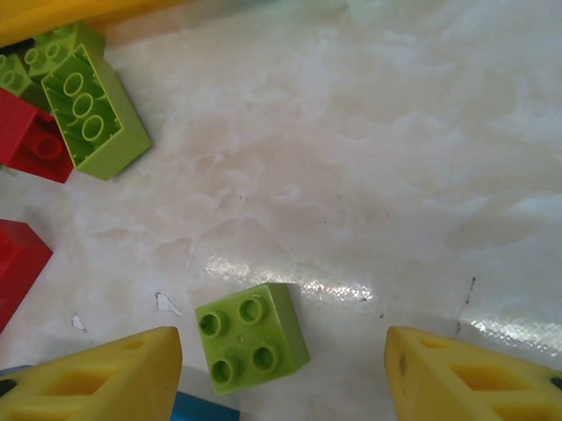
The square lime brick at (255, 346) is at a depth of 11.8 centimetres.
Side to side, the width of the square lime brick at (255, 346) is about 3.5 centimetres.
